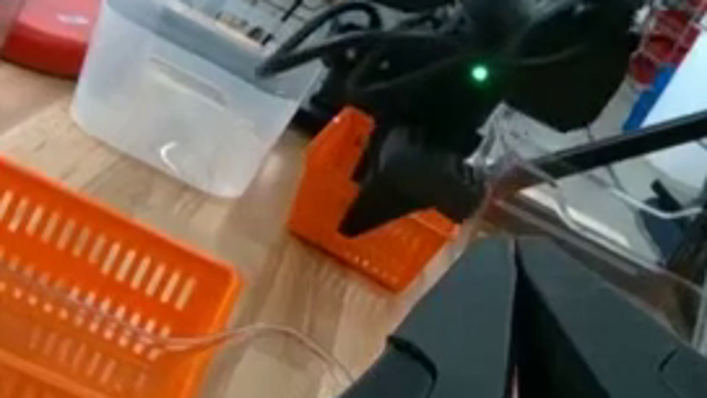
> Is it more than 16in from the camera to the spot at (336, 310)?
yes
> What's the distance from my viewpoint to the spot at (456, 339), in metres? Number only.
0.076
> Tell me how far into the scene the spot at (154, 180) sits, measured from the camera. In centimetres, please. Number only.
55.2
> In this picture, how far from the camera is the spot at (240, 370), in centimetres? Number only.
43.3
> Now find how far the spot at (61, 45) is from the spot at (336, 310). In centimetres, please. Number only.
27.4
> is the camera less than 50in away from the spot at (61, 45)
yes
